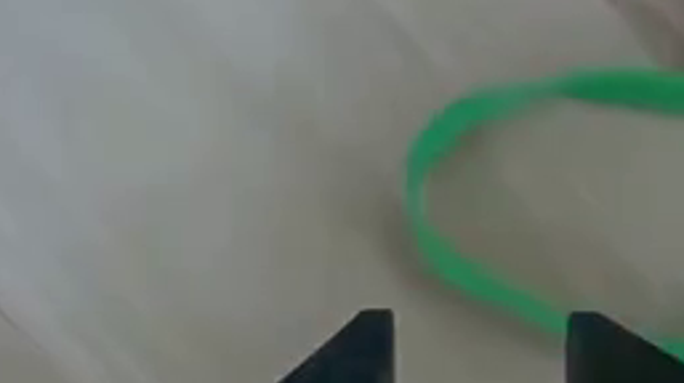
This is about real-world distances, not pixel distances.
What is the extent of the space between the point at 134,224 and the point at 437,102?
1.76 inches

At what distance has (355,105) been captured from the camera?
11.6 cm

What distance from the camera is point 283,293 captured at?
12.0cm

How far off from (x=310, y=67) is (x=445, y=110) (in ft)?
0.062

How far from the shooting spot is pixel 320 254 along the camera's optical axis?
0.390ft

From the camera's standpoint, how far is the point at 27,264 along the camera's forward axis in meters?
0.123

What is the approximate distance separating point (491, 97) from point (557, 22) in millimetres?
13

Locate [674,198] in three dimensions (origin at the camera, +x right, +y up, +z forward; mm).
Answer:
(45, -1, 113)

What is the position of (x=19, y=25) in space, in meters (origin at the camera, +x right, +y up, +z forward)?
(-0.043, 0.022, 0.119)

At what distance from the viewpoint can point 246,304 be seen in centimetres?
12.1

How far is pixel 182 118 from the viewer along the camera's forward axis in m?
0.119

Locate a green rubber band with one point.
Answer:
[656,222]

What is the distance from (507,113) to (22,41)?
0.216 ft

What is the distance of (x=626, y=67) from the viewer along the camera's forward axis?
11.2cm

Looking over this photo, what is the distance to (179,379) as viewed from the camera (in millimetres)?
123
